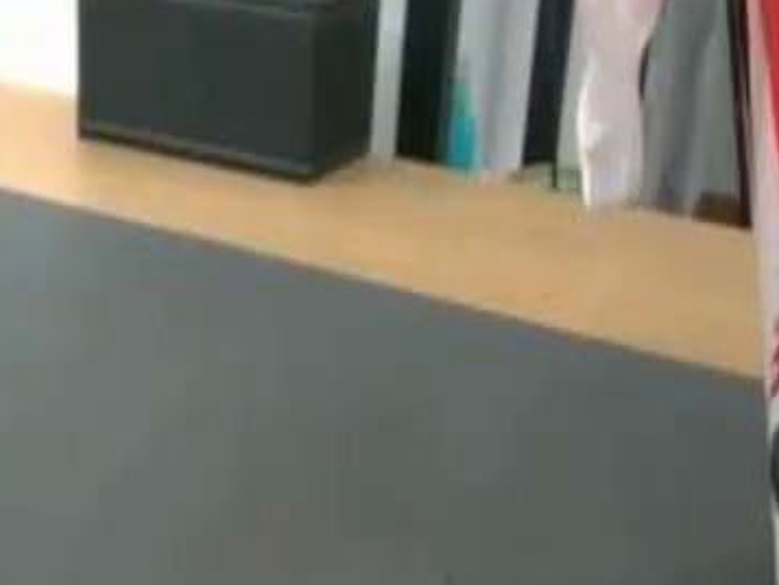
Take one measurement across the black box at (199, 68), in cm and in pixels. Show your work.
Physical size ≈ 22.3 cm
Edge pixels: (79, 55), (372, 88)
Size in pixels = sqrt((372 - 79)^2 + (88 - 55)^2) = 295 px
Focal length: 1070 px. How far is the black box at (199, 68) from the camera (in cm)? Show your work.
Depth = focal length * physical size / size in pixels = 1070 * 22.3 / 295 = 80.9 cm
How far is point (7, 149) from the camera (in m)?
0.791
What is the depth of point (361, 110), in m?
0.818
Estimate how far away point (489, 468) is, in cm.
43.1
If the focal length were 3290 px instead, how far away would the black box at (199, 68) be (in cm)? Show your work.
Depth = focal length * physical size / size in pixels = 3290 * 22.3 / 295 = 248.7 cm
